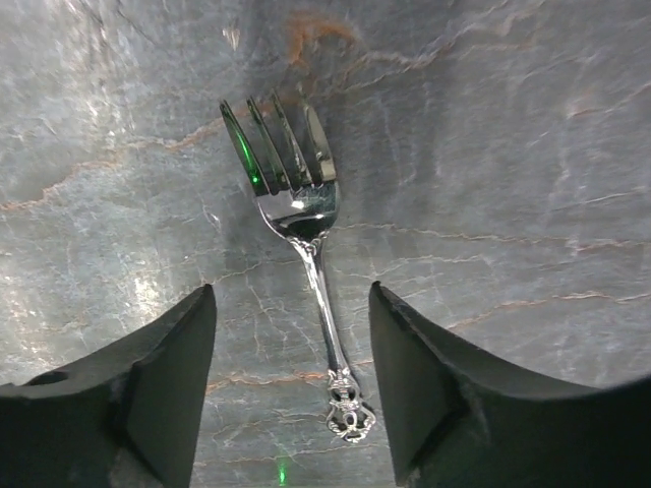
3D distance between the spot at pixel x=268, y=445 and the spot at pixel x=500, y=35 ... 8.8 in
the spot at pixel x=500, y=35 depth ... 4.7 in
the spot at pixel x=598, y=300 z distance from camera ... 7.5 in
